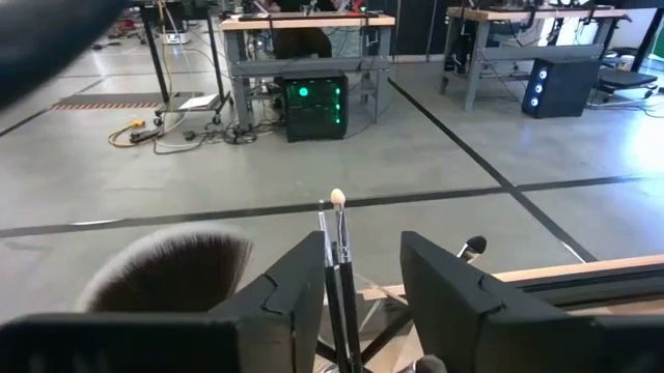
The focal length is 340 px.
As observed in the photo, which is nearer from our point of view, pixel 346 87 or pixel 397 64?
pixel 346 87

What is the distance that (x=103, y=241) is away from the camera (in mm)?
1653

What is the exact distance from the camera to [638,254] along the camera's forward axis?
1508 millimetres

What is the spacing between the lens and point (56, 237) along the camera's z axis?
1.680 m

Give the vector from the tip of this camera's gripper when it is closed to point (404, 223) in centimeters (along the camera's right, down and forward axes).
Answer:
(35.3, 15.5, 163.5)

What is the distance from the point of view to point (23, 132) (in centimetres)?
285.7

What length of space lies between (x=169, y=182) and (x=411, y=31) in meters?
3.747

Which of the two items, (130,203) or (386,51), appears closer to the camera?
(130,203)

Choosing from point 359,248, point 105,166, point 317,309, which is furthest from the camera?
point 105,166

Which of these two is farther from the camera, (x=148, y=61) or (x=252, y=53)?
(x=148, y=61)

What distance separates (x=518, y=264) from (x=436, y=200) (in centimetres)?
56.8

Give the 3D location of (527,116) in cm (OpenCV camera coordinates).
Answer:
(174.2, -66.0, 300.5)

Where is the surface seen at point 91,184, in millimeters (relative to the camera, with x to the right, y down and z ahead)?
(-1543, -31, 2121)

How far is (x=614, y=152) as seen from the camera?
235.9cm

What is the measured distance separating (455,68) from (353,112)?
3.817 ft

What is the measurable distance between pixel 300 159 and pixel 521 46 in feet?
7.534

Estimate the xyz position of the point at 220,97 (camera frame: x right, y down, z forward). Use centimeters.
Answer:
(-106.0, -85.8, 312.9)

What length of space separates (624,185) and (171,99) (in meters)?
3.642

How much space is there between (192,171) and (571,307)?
7.574 feet

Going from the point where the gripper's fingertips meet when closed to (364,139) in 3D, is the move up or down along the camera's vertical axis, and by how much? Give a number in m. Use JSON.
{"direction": "up", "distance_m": 0.415}

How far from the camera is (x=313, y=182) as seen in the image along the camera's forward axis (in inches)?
82.74

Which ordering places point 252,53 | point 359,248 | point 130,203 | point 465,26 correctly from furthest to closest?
point 465,26
point 252,53
point 130,203
point 359,248

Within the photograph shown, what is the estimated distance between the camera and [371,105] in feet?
10.443

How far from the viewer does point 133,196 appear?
1.999m

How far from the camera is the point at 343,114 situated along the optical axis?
2643 mm

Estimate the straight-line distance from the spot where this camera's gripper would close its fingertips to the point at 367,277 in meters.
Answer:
1.375

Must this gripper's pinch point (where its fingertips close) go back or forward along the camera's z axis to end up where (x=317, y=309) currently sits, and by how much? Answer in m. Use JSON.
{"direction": "back", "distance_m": 0.022}
